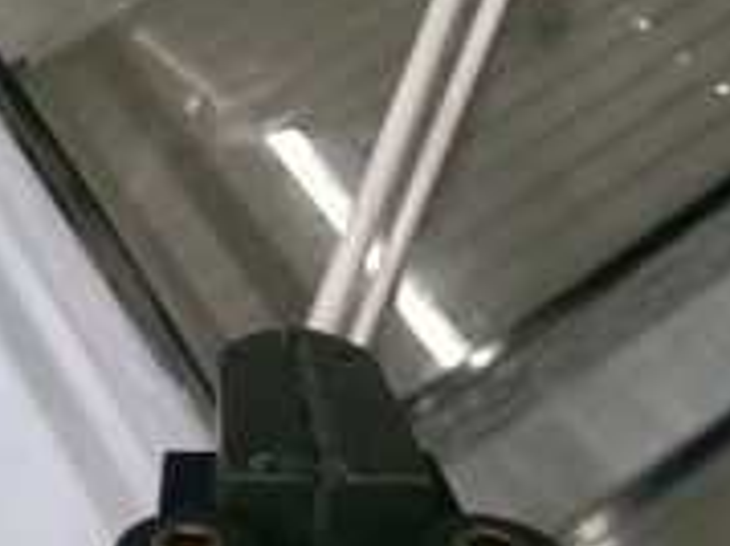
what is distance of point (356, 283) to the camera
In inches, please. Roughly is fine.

8 in.

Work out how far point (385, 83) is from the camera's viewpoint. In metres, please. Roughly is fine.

0.23 m.

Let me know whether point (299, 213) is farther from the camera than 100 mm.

Yep.

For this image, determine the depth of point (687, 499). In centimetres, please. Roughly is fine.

19 cm.

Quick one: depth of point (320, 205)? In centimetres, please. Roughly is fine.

22 cm.

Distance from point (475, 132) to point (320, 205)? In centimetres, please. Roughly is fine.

4 cm.

